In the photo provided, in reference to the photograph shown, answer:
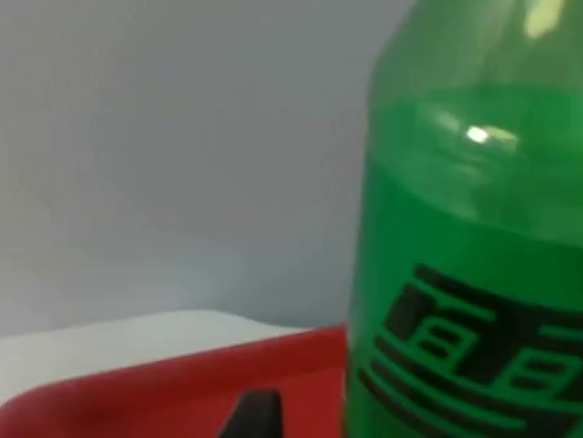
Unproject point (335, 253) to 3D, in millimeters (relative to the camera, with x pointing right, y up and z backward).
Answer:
(21, -16, -363)

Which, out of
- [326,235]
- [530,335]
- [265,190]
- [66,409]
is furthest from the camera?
[326,235]

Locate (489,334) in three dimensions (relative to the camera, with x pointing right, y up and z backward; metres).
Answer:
(0.027, -0.016, -0.108)

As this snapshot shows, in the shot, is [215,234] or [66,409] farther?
[215,234]

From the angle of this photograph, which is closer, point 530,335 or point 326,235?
point 530,335

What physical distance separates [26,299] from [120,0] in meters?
0.128

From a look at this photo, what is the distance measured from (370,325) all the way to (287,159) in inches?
8.18

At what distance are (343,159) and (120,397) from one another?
0.441ft

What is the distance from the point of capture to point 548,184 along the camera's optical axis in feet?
0.341

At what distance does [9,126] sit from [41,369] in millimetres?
97

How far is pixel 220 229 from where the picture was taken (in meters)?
0.337

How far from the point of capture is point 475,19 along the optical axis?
30.1cm

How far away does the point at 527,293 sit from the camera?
0.103 metres

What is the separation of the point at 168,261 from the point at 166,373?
59mm

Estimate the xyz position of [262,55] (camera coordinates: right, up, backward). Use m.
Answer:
(-0.011, 0.062, -0.302)

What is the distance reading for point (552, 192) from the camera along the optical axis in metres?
0.104

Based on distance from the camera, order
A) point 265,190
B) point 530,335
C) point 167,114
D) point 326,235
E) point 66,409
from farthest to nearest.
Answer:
point 326,235
point 265,190
point 167,114
point 66,409
point 530,335

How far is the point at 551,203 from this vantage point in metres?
0.103

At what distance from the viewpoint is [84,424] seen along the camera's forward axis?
0.274m

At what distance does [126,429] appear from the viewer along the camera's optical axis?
0.276 metres

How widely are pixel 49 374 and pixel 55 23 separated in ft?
0.439

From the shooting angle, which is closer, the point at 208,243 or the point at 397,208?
the point at 397,208

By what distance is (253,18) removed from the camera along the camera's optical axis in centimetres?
29.3
